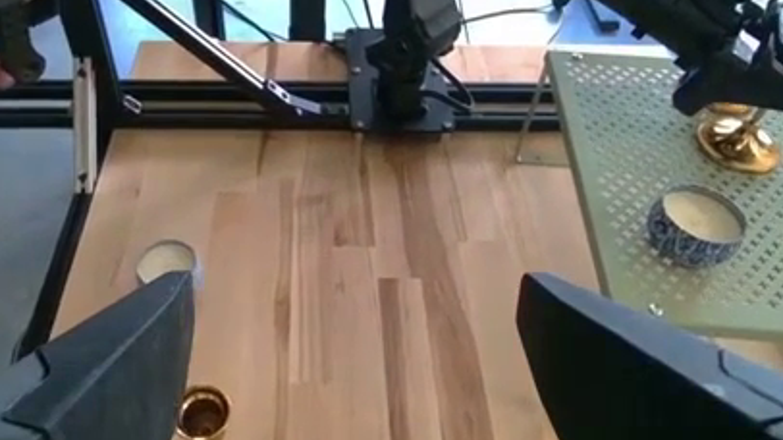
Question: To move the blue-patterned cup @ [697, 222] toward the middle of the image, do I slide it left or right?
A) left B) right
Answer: A

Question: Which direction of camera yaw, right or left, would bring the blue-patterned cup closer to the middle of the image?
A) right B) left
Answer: A

